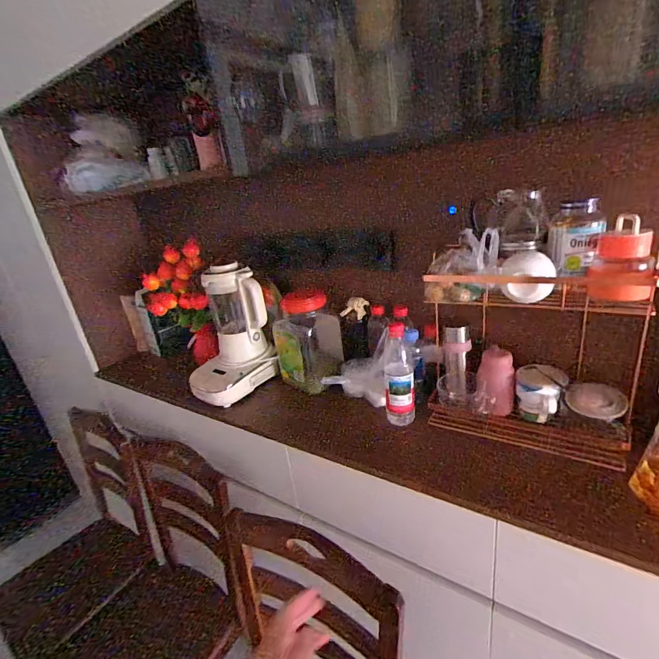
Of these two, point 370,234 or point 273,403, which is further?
point 273,403

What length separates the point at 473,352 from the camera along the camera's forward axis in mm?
819

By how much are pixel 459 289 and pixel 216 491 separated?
69.6 centimetres

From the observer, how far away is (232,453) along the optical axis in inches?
33.10

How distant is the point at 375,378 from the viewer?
2.984ft

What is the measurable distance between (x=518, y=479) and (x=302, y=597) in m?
0.552

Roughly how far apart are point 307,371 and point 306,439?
0.195m

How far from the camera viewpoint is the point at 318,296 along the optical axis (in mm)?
960

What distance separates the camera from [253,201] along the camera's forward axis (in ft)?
2.783

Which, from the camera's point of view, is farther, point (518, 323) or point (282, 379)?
point (282, 379)

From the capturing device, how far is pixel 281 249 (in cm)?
92.6

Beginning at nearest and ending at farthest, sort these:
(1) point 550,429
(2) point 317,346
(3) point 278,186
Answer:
1. (1) point 550,429
2. (3) point 278,186
3. (2) point 317,346

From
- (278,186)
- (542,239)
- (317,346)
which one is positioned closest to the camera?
(542,239)

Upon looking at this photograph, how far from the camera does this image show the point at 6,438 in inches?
15.89

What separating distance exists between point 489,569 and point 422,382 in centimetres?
46.8

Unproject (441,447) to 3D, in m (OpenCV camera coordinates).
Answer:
(0.258, 0.271, 0.846)

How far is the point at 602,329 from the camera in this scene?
681 mm

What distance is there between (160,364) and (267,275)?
59.7 centimetres

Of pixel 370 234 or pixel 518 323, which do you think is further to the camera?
pixel 370 234

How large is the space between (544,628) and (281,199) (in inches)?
43.50

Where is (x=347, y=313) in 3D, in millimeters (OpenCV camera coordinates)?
(47, -42, 947)

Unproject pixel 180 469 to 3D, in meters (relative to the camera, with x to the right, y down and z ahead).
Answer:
(-0.322, 0.303, 0.792)

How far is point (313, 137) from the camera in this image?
0.741 metres
